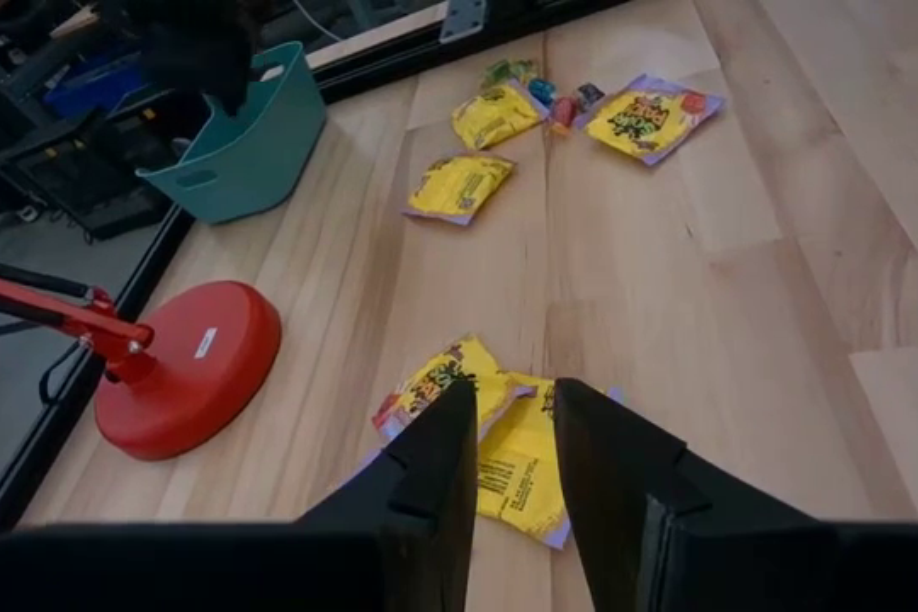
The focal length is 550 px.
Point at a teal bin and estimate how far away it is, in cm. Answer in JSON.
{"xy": [233, 177], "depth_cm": 50.8}
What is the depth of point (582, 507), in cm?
8.7
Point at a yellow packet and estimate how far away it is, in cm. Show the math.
Pixel: (500, 113)
Edges: (458, 134), (531, 97)
Size in the image = √((531 - 458)² + (134 - 97)²) = 82 px
True size ≈ 7.1 cm
Depth = focal length · true size / size in the image = 550 · 7.1 / 82 = 47.6 cm
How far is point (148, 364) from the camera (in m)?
0.39
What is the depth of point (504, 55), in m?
0.56
